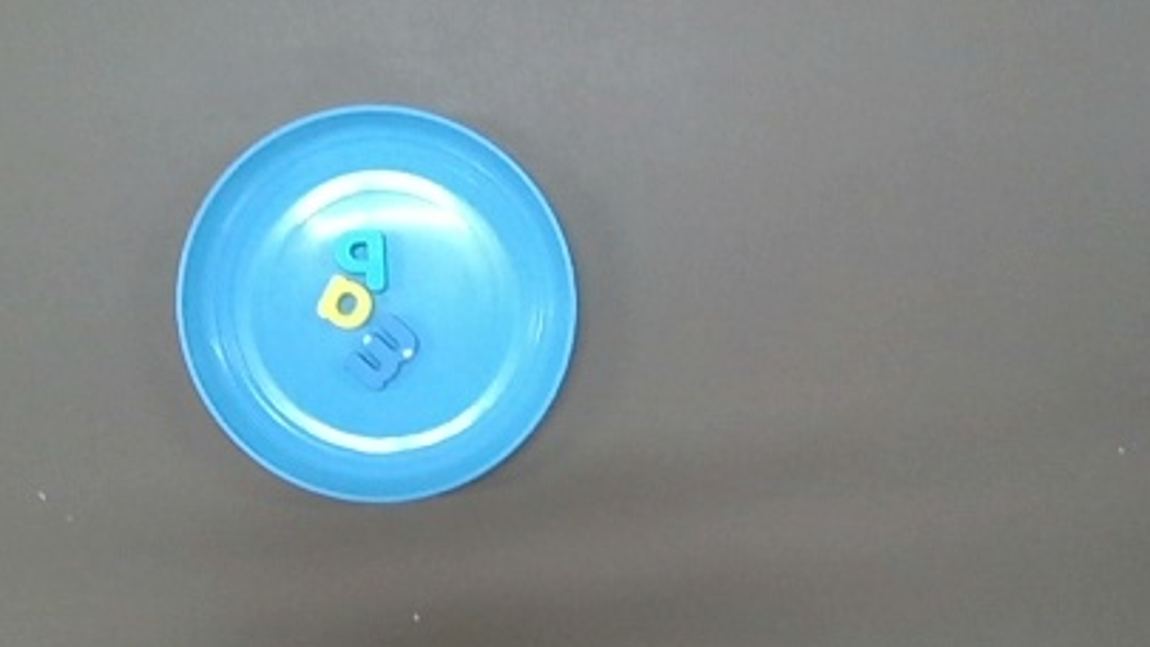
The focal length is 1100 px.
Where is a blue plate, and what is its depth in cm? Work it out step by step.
Location: (373, 293)
Edges: (180, 303), (575, 303)
Size in the image = 575 − 180 = 395 px
Actual size ≈ 19.7 cm
Depth = focal length × actual size / size in the image = 1100 × 19.7 / 395 = 54.9 cm
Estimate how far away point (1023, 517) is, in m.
0.59
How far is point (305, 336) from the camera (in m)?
0.56
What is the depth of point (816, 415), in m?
0.58
